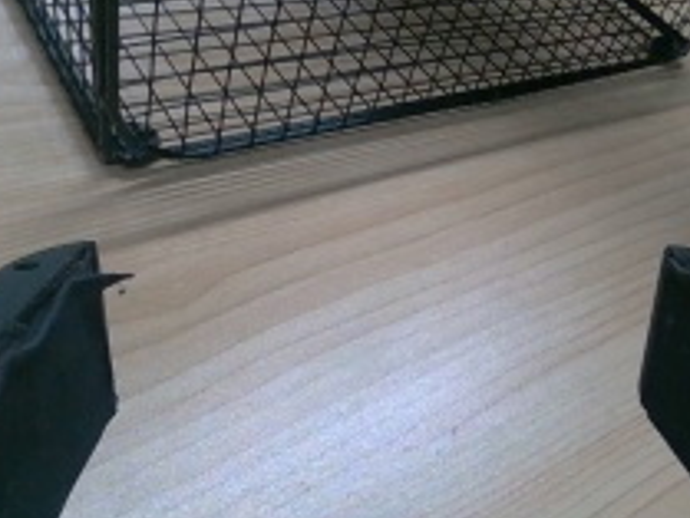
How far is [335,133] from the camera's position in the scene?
0.919ft

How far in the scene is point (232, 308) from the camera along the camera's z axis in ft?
0.705

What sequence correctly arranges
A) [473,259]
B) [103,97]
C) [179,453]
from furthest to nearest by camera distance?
[473,259] > [103,97] > [179,453]

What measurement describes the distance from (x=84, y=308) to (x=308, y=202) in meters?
0.159

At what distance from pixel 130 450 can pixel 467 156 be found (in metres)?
0.178

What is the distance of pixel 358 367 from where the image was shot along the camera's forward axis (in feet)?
0.696

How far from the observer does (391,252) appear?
24.6 cm

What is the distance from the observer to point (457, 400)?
8.37 inches

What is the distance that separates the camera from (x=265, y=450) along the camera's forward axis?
18.7 centimetres

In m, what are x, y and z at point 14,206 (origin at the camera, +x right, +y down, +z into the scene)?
(-0.102, -0.016, 0.220)

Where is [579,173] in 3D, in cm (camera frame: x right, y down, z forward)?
(9.8, -3.6, 30.4)

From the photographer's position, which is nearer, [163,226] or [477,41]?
[163,226]

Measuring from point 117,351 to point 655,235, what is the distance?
21.2cm

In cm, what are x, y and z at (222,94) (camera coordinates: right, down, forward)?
(-4.7, -6.3, 27.8)

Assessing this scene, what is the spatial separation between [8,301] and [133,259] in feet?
0.443

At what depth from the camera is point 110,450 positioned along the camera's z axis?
0.581 ft

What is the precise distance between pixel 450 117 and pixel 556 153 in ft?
0.157

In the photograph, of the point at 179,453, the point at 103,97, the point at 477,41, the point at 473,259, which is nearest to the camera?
the point at 179,453

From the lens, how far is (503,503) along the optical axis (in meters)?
0.194

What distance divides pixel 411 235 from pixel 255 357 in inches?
3.07

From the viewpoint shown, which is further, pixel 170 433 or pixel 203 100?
pixel 203 100

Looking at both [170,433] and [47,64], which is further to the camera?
[47,64]

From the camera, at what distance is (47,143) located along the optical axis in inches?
9.46
